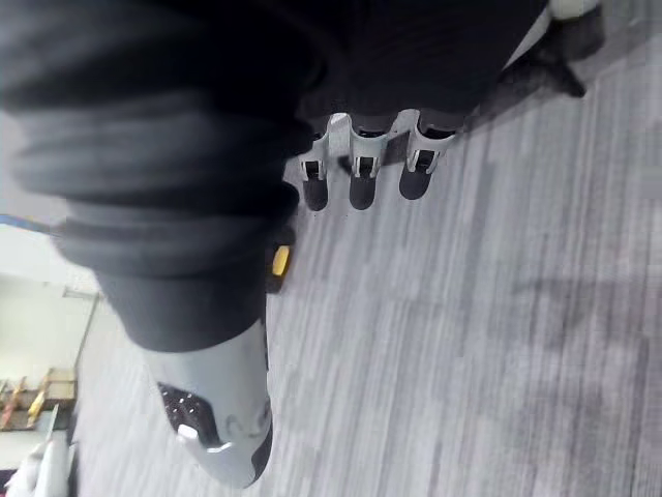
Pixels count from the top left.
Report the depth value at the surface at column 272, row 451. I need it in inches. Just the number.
43.3
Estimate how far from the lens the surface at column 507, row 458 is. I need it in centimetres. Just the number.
55.8
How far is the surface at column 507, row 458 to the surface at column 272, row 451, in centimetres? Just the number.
81.3
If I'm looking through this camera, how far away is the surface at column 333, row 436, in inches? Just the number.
35.3
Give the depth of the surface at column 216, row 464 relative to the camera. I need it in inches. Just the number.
2.9
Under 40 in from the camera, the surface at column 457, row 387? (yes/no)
yes
